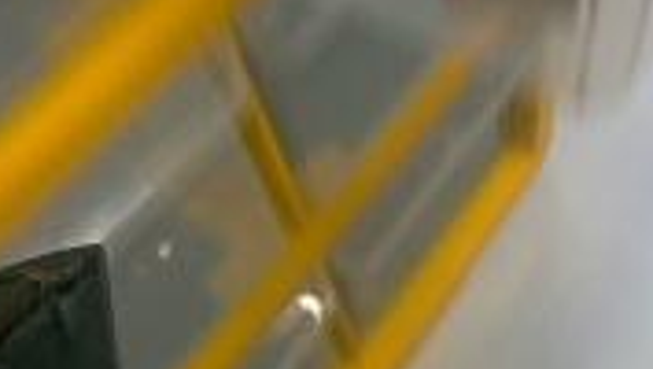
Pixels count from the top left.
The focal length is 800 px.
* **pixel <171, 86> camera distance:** 165 mm
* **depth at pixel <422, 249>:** 316 mm
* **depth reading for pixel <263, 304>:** 230 mm
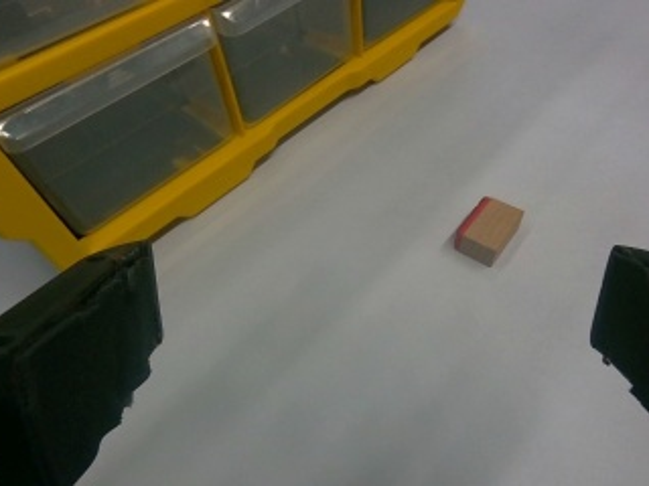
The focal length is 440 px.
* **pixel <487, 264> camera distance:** 241 mm
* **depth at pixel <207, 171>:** 279 mm
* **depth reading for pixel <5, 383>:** 55 mm
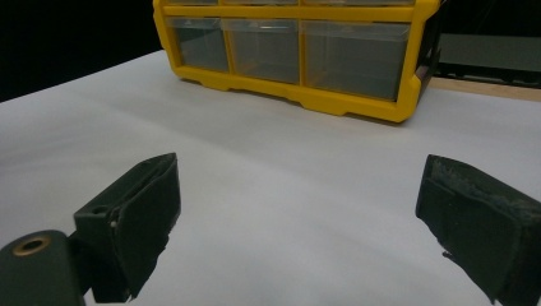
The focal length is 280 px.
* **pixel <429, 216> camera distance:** 85 mm
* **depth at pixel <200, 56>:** 444 mm
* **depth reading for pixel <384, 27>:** 262 mm
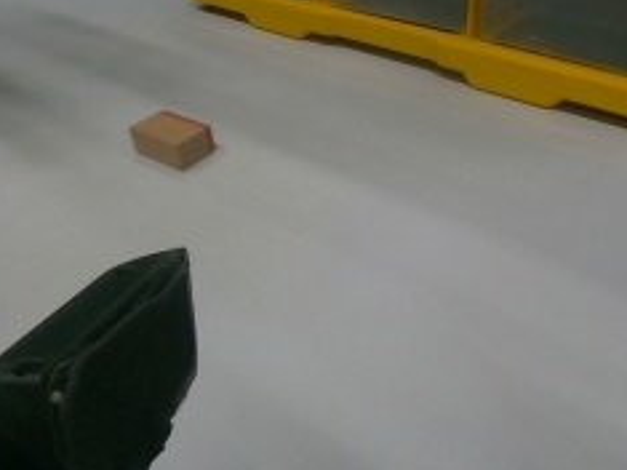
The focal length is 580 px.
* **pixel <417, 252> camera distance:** 235 mm
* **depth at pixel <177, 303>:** 87 mm
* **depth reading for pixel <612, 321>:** 196 mm
